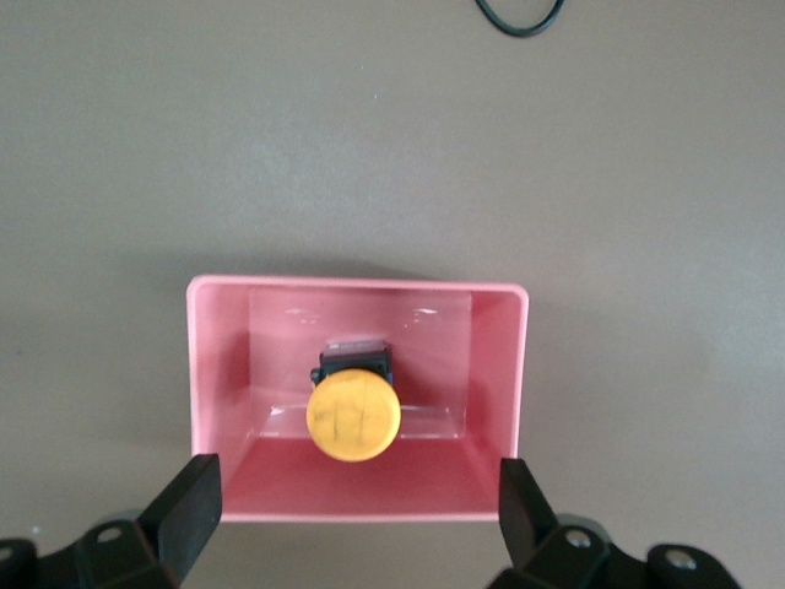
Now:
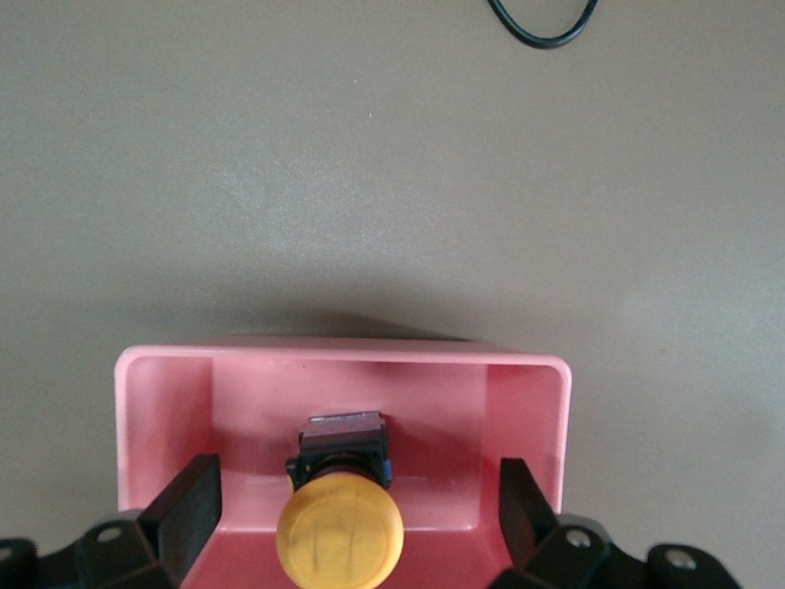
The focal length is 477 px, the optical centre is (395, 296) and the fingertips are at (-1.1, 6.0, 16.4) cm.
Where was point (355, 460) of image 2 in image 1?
[364, 367]
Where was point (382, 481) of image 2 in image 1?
[384, 378]
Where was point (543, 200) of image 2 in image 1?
[520, 166]
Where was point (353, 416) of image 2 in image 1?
[363, 343]
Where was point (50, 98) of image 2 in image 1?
[115, 85]
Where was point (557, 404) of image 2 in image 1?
[518, 322]
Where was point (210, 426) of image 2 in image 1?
[249, 351]
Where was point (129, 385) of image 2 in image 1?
[197, 306]
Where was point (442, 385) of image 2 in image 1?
[434, 318]
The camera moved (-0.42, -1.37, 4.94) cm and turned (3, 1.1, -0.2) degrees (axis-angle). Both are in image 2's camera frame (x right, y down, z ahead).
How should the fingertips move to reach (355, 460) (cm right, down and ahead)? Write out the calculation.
Match in image 1: (364, 367)
Lens distortion: small
Without the rotation = (364, 367) rotated by (-3, -1.1, 0.2) degrees = (354, 393)
Disparity in y = 393 - 460 = -67 px
Pixels from centre = 393 - 296 = 97 px
Depth = (focal length * move down - pixels from centre * move ahead) / disparity = (477 * (-1.37) - 97 * 4.94) / (-67) = (-653.49 - 479.18) / (-67) = -1132.67 / (-67) = 16.9 cm
Right of the camera = (x - centre x) * depth / focal length = (355 - 395) * 16.9 / 477 = -1.4 cm
Down from the camera = (y - centre y) * depth / focal length = (460 - 296) * 16.9 / 477 = 5.8 cm
Offset = (right, down, depth) - fingertips = (-1.4, 5.8, 16.9) - (-1.1, 6.0, 16.4) = (-0.3, -0.2, 0.5) cm
Between the fingers? maybe
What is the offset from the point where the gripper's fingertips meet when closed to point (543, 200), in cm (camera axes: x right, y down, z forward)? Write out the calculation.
Match in image 1: (520, 166)
Lens distortion: small
Without the rotation = (520, 166) rotated by (-3, -1.1, 0.2) degrees = (509, 193)
Disparity in x = 509 - 543 = -34 px
Pixels from centre = 509 - 395 = 114 px
Depth = (focal length * move right - pixels from centre * move ahead) / disparity = (477 * (-0.42) - 114 * 4.94) / (-34) = (-200.34 - 563.16) / (-34) = -763.5 / (-34) = 22.5 cm
Right of the camera = (x - centre x) * depth / focal length = (543 - 395) * 22.5 / 477 = 7.0 cm
Down from the camera = (y - centre y) * depth / focal length = (200 - 296) * 22.5 / 477 = -4.5 cm
Offset = (right, down, depth) - fingertips = (7.0, -4.5, 22.5) - (-1.1, 6.0, 16.4) = (8.1, -10.5, 6.1) cm
Between the fingers? no
